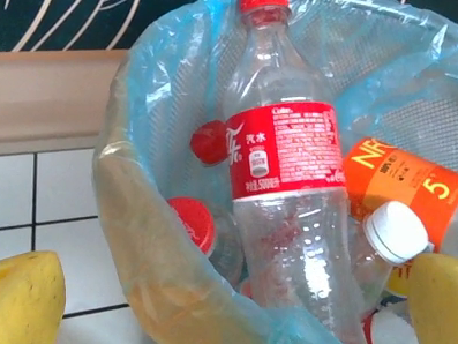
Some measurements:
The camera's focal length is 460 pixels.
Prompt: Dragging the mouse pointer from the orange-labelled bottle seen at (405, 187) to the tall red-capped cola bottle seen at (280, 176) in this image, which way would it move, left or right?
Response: left

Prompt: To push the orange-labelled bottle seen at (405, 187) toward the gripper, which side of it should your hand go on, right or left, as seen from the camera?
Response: right

